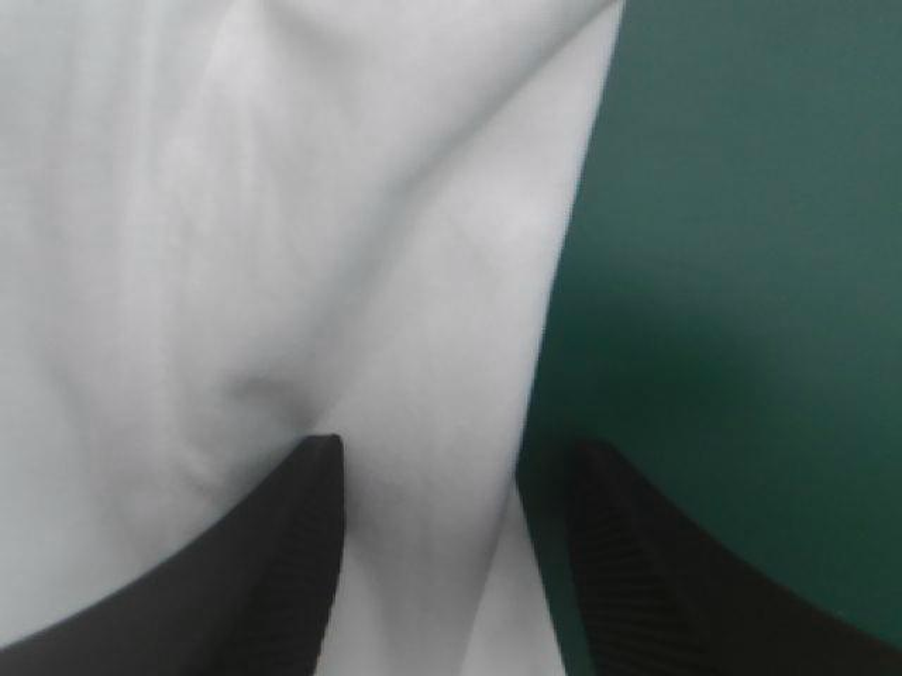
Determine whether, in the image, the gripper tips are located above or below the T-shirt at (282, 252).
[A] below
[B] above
[A] below
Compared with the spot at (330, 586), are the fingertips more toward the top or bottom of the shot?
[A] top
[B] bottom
[A] top
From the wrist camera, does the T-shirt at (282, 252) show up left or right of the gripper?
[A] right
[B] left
[B] left
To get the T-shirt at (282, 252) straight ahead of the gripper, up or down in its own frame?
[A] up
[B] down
[A] up
